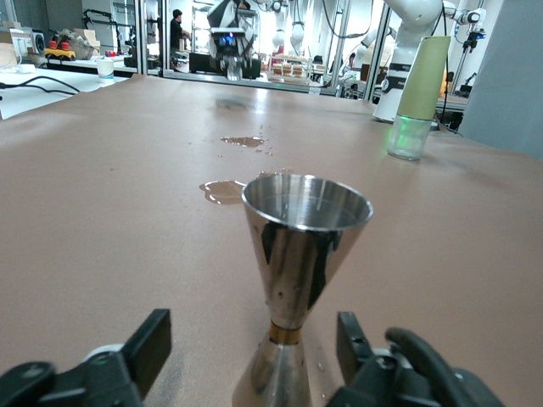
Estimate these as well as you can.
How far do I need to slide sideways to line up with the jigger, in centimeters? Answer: 1.8 centimeters right
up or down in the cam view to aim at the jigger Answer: up
